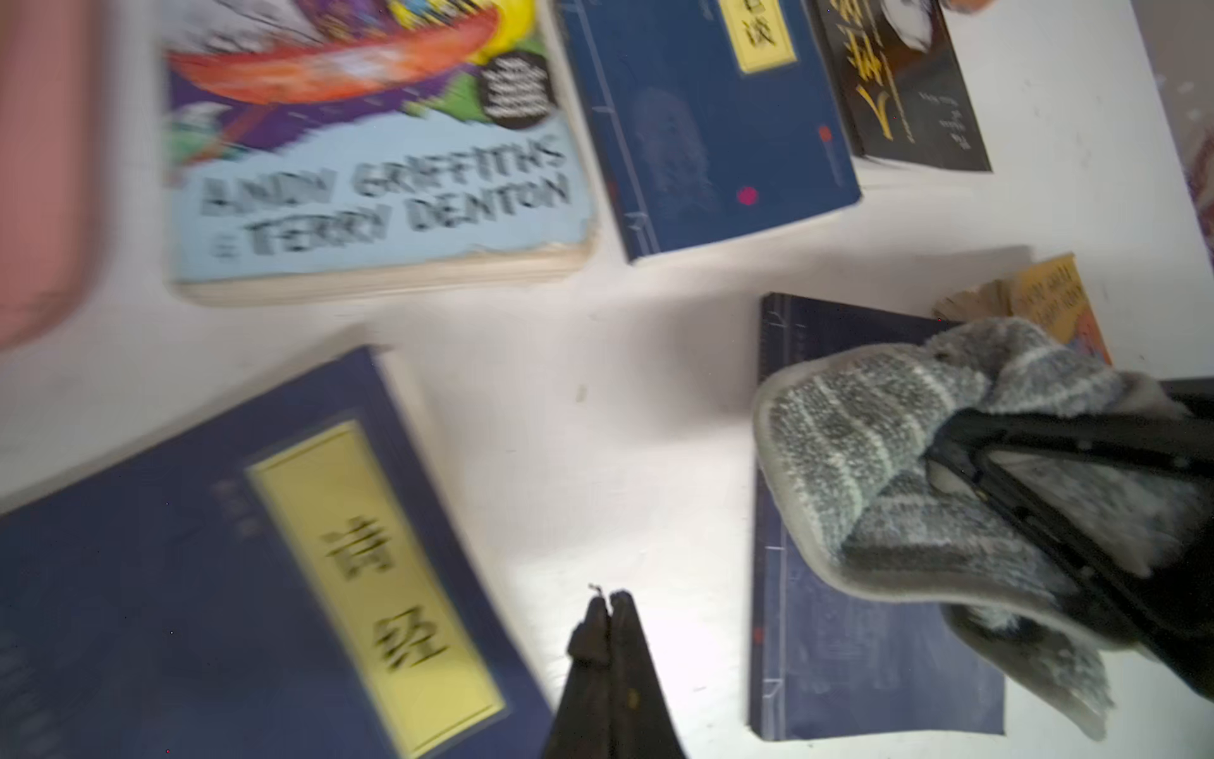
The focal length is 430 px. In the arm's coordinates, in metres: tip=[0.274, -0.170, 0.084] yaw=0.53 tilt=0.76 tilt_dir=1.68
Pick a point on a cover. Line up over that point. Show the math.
Cover: pixel (368, 130)
Where the gripper would land: (532, 553)
Gap right in the picture ≈ -0.069 m
Gap up in the picture ≈ 0.148 m
Picture right, in the arm's axes = (cos(yaw), sin(yaw)) = (cos(0.53), sin(0.53)) = (0.863, 0.506)
Picture up, in the arm's axes = (-sin(yaw), cos(yaw)) = (-0.506, 0.863)
Move = gap right × picture right + gap up × picture up = -0.069 × (0.863, 0.506) + 0.148 × (-0.506, 0.863) = (-0.134, 0.093) m
New position = tip + move = (0.274, -0.170) + (-0.134, 0.093) = (0.140, -0.077) m
Length of the move = √((-0.134)² + 0.093²) = 0.163 m
Lined up before the move (within 0.02 m)? 0.163 ≥ 0.02, so no
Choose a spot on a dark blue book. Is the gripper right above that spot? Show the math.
Dark blue book: pixel (702, 77)
Where the gripper would land: (532, 553)
Gap right in the picture ≈ 0.076 m
Gap up in the picture ≈ 0.213 m
Picture right, in the arm's axes = (cos(yaw), sin(yaw)) = (cos(0.53), sin(0.53)) = (0.863, 0.506)
Picture up, in the arm's axes = (-sin(yaw), cos(yaw)) = (-0.506, 0.863)
Move = gap right × picture right + gap up × picture up = 0.076 × (0.863, 0.506) + 0.213 × (-0.506, 0.863) = (-0.042, 0.222) m
New position = tip + move = (0.274, -0.170) + (-0.042, 0.222) = (0.232, 0.052) m
Length of the move = √((-0.042)² + 0.222²) = 0.226 m
Lined up (within 0.02 m)? 0.226 ≥ 0.02, so no
